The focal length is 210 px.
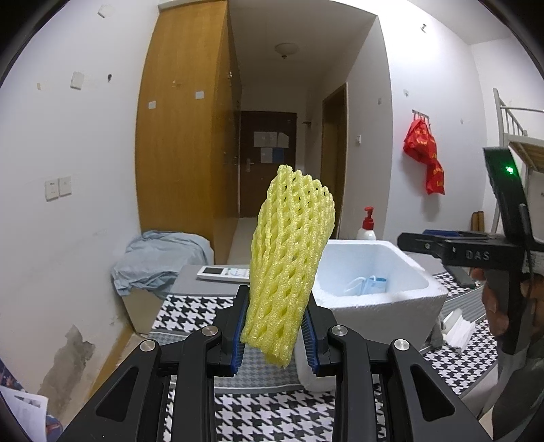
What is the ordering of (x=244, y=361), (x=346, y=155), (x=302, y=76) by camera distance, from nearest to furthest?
(x=244, y=361)
(x=346, y=155)
(x=302, y=76)

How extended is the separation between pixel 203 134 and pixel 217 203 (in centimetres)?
57.0

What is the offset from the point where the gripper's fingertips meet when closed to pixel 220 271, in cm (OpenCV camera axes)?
(-13.6, 5.3, 38.6)

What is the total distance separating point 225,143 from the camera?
1.94 meters

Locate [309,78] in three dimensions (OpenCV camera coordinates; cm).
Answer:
(60.2, -265.5, 273.6)

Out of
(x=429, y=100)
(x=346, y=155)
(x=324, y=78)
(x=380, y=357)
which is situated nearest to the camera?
(x=380, y=357)

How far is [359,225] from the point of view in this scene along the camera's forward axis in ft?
6.02

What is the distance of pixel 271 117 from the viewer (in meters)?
3.43

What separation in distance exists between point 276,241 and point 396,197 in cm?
159.0

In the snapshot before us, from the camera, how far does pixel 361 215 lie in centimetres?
179.6

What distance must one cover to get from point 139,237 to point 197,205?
1.704 feet

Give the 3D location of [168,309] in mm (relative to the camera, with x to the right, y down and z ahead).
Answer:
(-220, 152, 381)

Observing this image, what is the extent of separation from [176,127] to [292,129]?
2876 mm

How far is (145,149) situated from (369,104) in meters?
1.85

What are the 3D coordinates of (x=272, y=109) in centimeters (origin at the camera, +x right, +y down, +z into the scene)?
(-2.7, -236.3, 338.3)

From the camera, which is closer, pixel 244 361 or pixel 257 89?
pixel 244 361

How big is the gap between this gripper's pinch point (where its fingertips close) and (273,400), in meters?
0.20

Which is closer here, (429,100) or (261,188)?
(429,100)

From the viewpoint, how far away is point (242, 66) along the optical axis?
2.34m

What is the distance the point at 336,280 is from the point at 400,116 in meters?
1.52

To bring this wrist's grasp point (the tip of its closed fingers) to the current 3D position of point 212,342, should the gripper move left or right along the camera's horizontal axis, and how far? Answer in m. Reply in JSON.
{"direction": "left", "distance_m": 0.023}

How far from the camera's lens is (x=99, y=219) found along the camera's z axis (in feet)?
2.79

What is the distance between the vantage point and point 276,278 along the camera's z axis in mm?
90

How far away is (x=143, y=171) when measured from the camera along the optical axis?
1233mm

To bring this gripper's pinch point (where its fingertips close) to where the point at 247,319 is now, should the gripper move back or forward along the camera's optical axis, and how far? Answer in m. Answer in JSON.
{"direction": "back", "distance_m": 0.046}

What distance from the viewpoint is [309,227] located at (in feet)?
0.36

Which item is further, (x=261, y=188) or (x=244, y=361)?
(x=261, y=188)
